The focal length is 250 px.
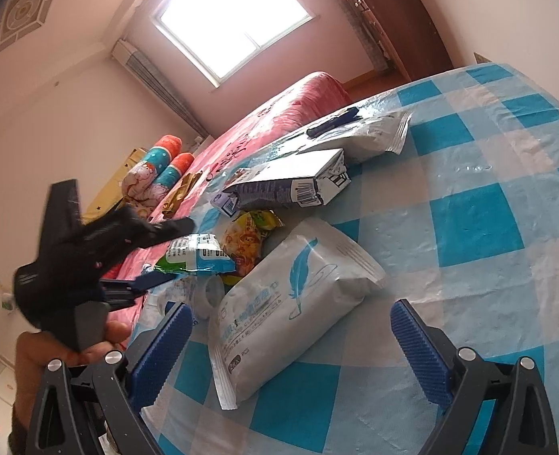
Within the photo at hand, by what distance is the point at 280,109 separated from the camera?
112.0 cm

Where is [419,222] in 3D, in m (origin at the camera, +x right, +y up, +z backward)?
(0.095, 0.004, -0.151)

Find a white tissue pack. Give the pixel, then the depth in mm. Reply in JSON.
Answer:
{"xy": [292, 302], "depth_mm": 148}

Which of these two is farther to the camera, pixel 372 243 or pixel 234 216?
pixel 234 216

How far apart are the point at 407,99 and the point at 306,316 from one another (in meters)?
0.290

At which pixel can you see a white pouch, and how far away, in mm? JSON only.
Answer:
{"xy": [368, 138], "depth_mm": 200}

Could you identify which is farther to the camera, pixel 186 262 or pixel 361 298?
pixel 186 262

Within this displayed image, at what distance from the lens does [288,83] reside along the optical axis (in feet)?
7.903

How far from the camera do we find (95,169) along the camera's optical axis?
6.922 feet

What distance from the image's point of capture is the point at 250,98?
8.700ft

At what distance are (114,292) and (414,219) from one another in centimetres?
28.3

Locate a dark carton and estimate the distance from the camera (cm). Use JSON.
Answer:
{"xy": [288, 186], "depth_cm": 20.0}

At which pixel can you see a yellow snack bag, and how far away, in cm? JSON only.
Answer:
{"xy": [248, 238], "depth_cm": 23.0}

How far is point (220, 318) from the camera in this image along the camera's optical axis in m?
0.189

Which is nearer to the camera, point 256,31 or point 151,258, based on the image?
point 151,258

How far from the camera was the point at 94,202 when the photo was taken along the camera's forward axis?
2008 millimetres

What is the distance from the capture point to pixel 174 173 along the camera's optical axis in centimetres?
210.1

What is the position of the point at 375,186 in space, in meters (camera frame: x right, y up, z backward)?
(0.082, 0.036, -0.201)

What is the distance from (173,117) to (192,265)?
11.207 feet

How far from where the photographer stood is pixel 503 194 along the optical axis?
11.3cm

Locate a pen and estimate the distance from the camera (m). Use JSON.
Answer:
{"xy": [332, 123], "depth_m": 0.280}

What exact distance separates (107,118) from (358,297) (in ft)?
10.921
